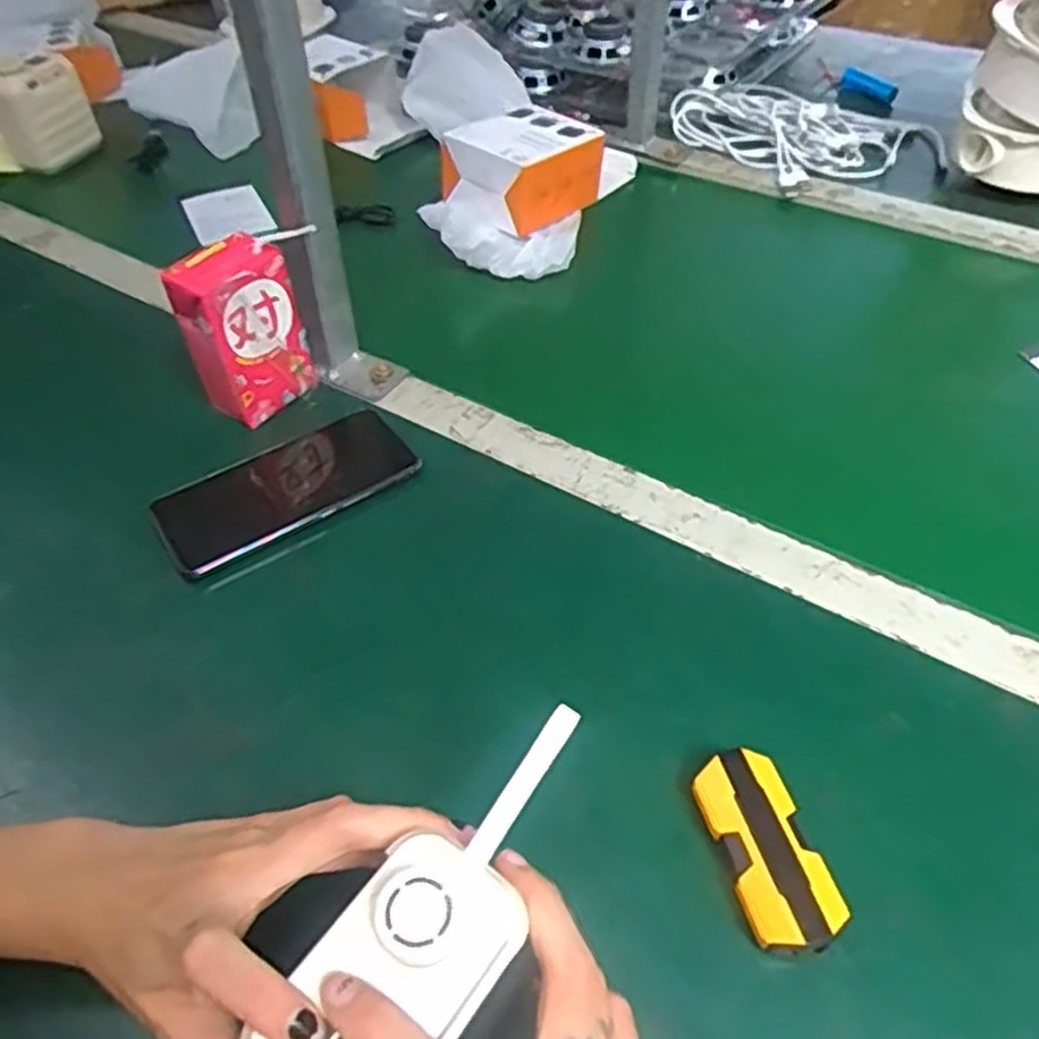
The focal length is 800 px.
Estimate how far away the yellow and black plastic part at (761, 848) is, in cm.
33.7
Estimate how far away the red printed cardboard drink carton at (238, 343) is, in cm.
52.2
